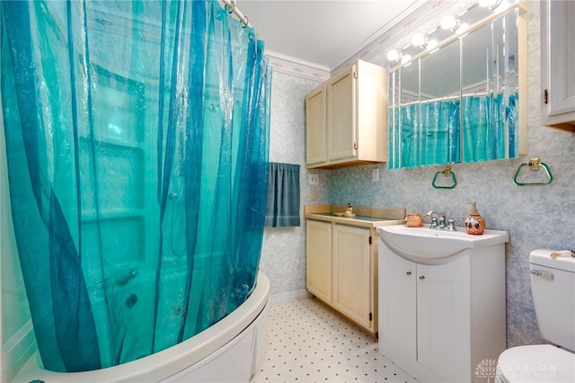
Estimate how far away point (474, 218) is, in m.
1.41
